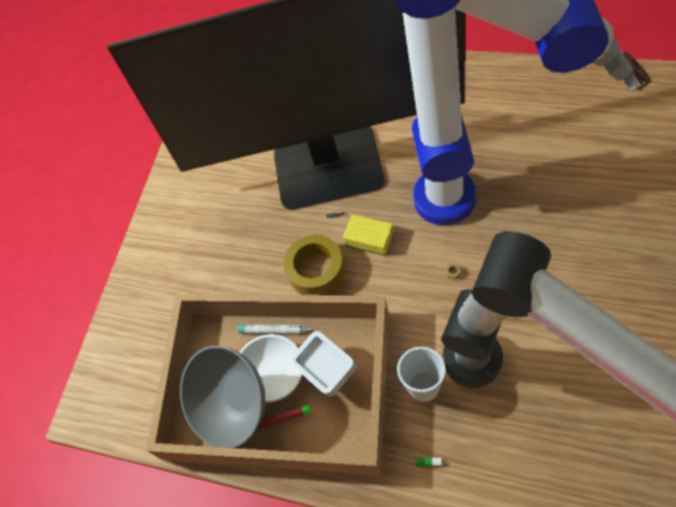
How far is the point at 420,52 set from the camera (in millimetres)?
1068

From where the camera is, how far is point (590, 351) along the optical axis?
0.92 metres

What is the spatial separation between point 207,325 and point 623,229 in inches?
31.63

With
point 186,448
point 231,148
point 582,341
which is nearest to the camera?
point 582,341

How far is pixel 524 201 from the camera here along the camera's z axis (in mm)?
1453

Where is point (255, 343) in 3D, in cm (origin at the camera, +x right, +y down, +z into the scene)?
(-15.4, 16.9, 135.9)

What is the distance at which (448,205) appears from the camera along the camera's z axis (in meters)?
1.43

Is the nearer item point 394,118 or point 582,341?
point 582,341

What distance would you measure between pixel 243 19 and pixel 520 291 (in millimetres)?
614

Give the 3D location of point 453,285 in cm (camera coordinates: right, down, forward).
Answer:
(21.5, 6.1, 139.1)

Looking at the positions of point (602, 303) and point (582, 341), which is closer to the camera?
point (582, 341)

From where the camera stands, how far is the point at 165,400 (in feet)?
4.27

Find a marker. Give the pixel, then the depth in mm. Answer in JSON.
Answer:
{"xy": [271, 329], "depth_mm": 1383}

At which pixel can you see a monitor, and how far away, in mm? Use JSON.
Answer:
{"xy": [284, 86], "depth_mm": 1316}

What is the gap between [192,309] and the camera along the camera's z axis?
1414mm

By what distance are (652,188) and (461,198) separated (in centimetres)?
35.3

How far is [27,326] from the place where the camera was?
2.45 m

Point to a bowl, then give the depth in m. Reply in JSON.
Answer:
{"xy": [222, 396], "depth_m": 1.324}

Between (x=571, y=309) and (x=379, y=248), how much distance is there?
0.55 metres

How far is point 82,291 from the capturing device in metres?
2.48
